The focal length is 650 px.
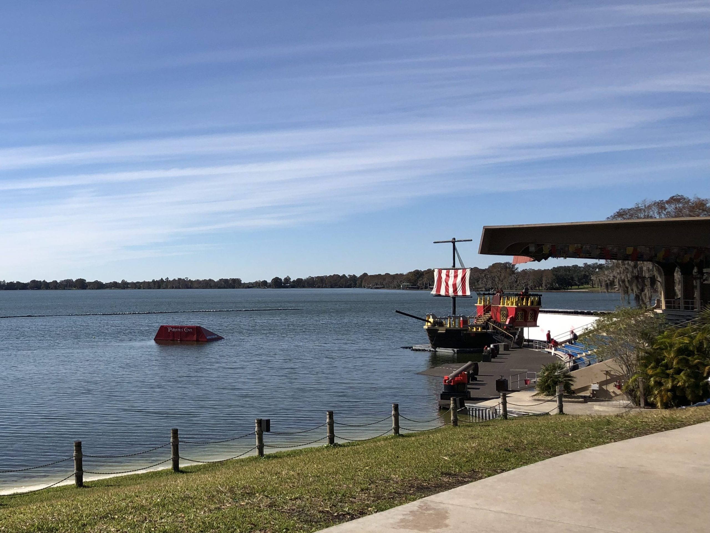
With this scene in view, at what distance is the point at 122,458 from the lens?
20578mm

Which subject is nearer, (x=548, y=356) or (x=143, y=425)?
(x=143, y=425)

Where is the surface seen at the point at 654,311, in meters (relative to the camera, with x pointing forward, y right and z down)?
(29.86, 13.76, 2.05)

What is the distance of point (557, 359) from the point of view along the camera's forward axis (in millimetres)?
43500

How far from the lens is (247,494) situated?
30.9 feet

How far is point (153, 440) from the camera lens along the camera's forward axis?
2389 cm

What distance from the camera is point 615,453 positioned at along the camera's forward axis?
10.9 m

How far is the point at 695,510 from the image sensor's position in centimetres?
774

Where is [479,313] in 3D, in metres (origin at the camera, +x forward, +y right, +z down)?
(62.25, 11.95, 4.50)

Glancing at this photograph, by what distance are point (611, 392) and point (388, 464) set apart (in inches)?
661

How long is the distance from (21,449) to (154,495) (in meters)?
15.3

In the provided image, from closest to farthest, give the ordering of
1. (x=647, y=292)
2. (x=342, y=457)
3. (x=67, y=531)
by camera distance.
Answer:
(x=67, y=531), (x=342, y=457), (x=647, y=292)

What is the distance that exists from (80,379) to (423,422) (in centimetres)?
2689

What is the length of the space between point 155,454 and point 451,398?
1129cm

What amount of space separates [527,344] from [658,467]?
51232mm

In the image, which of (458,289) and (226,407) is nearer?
(226,407)

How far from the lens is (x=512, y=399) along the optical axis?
2539cm

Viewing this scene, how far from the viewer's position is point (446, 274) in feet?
231

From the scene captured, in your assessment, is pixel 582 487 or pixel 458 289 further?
pixel 458 289

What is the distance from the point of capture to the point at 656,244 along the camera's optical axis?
23531 millimetres

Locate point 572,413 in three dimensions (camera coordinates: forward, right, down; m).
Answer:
(20.36, 6.81, 4.60)

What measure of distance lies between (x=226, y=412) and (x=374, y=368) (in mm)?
18777

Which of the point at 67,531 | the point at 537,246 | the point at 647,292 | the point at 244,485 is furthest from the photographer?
the point at 647,292
